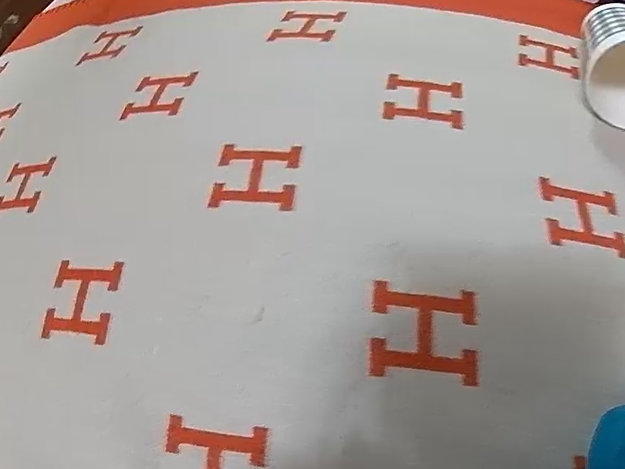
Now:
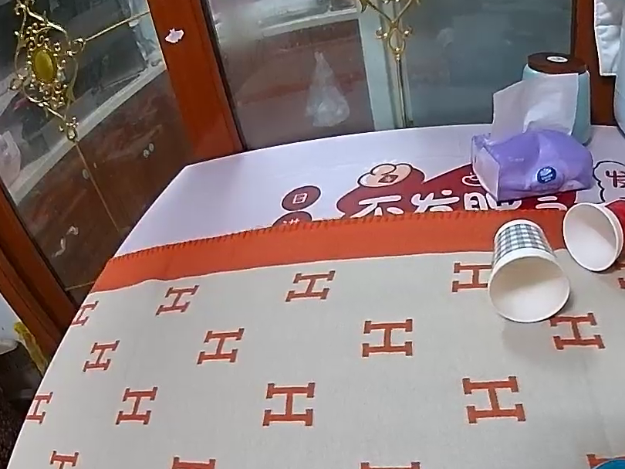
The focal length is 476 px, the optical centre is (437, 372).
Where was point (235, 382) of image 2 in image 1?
[173, 143]
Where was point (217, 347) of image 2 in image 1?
[153, 96]
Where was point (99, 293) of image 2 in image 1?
[13, 53]
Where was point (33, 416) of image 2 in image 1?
out of view
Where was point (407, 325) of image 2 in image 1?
[454, 89]
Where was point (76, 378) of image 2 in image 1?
out of view
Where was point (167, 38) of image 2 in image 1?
out of view
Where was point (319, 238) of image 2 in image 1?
out of view
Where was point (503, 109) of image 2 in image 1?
out of view
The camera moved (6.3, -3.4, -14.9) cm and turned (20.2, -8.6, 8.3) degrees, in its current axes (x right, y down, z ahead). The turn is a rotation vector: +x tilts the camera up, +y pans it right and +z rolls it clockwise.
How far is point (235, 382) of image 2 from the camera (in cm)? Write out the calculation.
Match in image 1: (173, 143)
Lens distortion: too large to triangulate
Estimated depth ~ 41.9 cm
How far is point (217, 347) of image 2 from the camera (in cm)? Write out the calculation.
Match in image 1: (153, 96)
Lens distortion: too large to triangulate
Estimated depth ~ 44.9 cm
